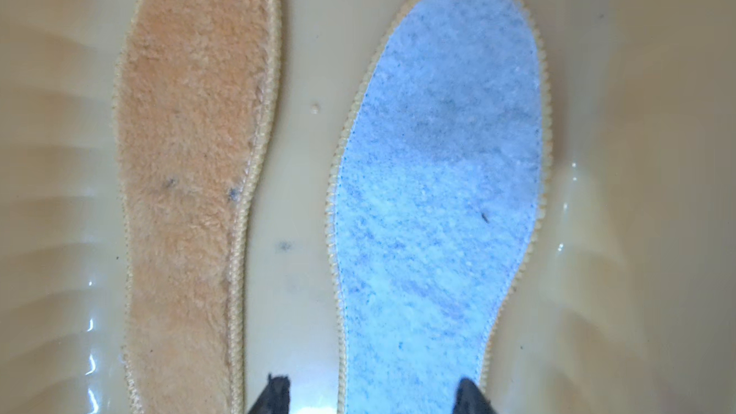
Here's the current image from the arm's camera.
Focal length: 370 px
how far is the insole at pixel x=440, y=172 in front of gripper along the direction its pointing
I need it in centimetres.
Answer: 6.6
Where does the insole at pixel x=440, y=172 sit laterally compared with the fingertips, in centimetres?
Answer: 2.7 right
